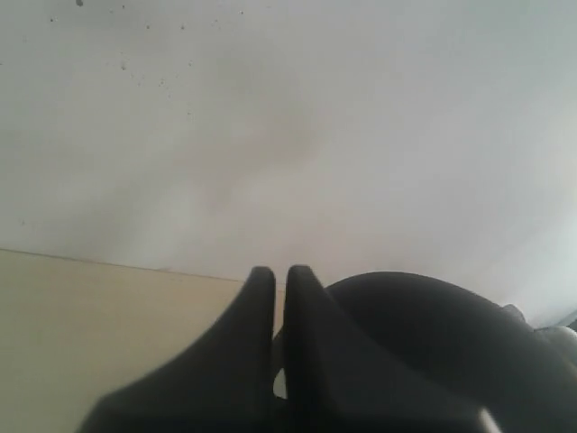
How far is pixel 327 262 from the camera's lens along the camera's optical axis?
2.930ft

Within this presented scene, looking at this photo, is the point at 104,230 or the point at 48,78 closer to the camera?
the point at 48,78

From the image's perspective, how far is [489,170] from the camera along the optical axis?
89.0 centimetres

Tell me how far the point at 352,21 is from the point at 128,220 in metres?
0.383

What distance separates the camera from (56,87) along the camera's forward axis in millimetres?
438

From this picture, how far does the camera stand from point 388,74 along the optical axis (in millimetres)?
595

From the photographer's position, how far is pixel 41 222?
55.0 centimetres

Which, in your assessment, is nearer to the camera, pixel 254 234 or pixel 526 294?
pixel 254 234

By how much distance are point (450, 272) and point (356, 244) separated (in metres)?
0.438

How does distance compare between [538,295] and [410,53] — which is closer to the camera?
[410,53]

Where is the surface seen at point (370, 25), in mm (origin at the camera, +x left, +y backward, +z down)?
(-100, -529, -202)

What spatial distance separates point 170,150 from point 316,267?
447mm

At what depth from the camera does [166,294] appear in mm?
689

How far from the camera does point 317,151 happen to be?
0.649 meters

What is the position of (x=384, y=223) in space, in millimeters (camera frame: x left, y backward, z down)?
(-193, -873, 53)

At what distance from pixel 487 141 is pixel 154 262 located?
613mm

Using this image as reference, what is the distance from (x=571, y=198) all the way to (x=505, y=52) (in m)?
0.681

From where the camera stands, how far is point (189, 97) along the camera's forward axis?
1.653 feet

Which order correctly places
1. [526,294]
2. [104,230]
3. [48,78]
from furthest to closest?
[526,294] > [104,230] > [48,78]

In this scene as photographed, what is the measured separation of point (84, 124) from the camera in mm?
477

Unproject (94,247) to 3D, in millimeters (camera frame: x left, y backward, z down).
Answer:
(265, -614, 71)

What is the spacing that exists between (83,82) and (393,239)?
0.682m

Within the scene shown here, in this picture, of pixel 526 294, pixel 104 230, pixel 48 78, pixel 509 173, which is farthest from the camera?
pixel 526 294
